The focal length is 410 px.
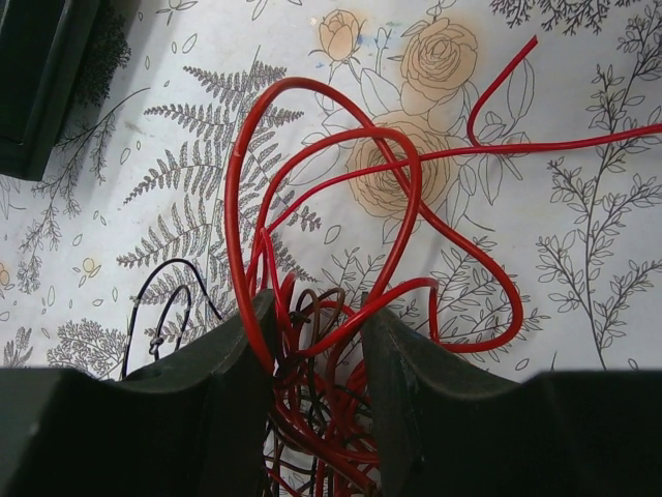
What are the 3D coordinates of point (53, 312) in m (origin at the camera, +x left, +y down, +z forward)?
(0.143, 0.032, 0.213)

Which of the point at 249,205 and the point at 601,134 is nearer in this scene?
the point at 601,134

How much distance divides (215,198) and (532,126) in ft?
0.41

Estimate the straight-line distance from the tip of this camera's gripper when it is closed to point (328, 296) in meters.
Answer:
0.01

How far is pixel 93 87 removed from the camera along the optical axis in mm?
194

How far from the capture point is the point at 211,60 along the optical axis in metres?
0.17

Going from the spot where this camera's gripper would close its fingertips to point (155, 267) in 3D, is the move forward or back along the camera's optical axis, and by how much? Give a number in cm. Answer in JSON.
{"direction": "forward", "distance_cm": 4.1}

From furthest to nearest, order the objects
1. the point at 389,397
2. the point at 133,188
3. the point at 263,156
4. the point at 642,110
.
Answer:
the point at 133,188
the point at 263,156
the point at 642,110
the point at 389,397

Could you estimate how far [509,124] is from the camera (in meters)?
0.14

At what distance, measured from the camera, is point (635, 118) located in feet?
0.42

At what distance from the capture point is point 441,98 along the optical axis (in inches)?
5.75

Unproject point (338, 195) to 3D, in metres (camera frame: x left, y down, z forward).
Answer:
(-0.006, -0.022, 0.160)

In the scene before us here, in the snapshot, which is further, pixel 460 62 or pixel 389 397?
pixel 460 62

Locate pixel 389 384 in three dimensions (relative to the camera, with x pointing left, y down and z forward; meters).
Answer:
(-0.013, 0.027, 0.082)

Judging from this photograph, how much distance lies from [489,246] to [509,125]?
0.04 meters

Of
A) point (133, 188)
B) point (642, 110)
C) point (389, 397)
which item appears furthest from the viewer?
point (133, 188)

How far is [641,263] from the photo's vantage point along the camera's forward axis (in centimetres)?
13.0

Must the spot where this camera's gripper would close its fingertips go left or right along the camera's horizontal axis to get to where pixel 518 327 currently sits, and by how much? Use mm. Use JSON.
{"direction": "right", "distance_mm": 66}

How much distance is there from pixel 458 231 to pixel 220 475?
112 mm

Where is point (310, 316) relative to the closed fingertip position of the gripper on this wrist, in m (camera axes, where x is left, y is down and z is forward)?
(0.003, 0.008, 0.013)

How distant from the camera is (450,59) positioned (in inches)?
5.67

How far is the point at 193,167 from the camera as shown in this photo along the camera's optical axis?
0.590 feet

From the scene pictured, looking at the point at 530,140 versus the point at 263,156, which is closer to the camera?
the point at 530,140

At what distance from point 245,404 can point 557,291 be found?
0.11 metres

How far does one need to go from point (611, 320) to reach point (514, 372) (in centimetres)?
3.6

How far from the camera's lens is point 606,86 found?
0.13 m

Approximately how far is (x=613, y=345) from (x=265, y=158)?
14.4cm
